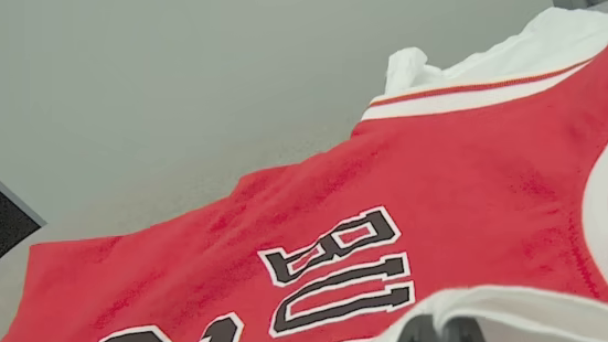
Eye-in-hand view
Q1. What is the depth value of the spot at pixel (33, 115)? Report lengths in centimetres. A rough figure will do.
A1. It's 94 centimetres away.

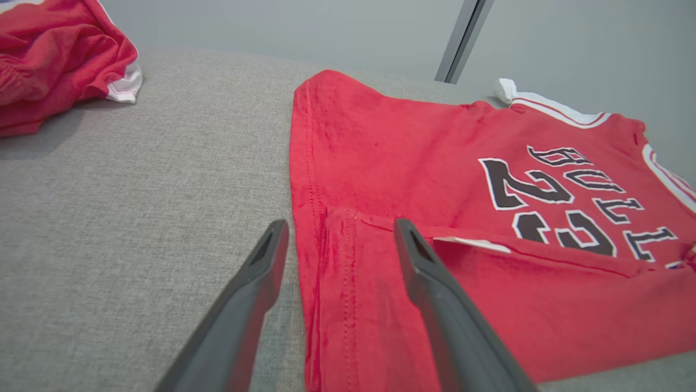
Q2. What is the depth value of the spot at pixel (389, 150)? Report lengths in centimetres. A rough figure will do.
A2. It's 20 centimetres away.

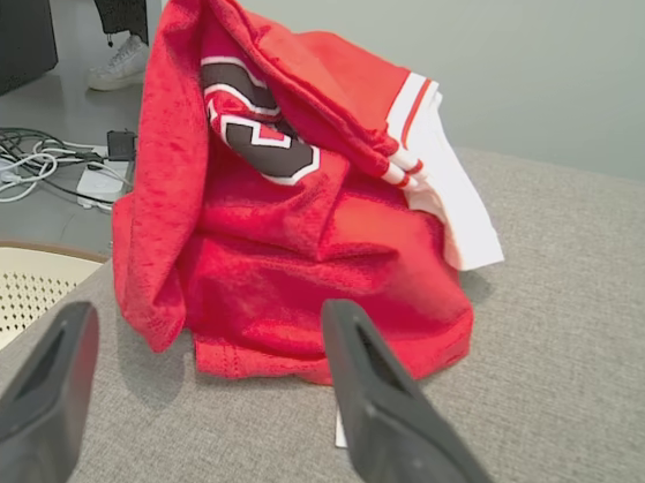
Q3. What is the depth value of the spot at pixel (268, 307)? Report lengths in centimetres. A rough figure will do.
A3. It's 25 centimetres away.

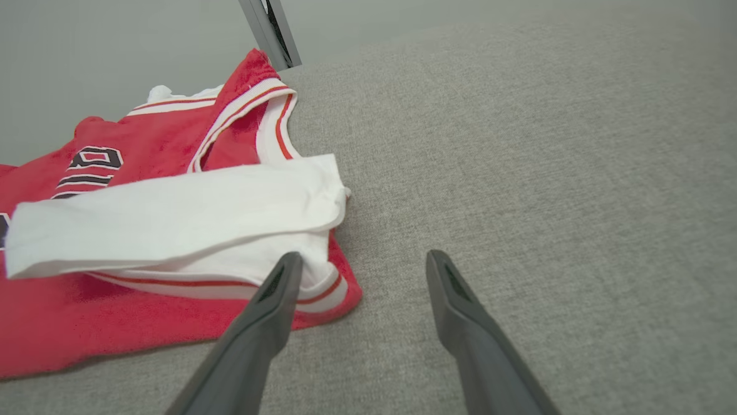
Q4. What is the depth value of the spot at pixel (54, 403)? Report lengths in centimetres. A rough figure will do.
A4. It's 11 centimetres away.

